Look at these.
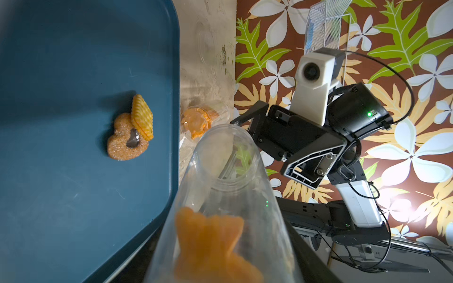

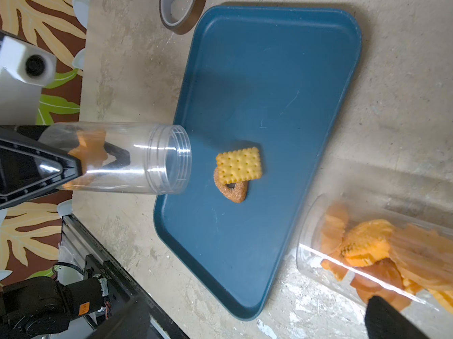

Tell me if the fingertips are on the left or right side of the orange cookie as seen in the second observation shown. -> Left.
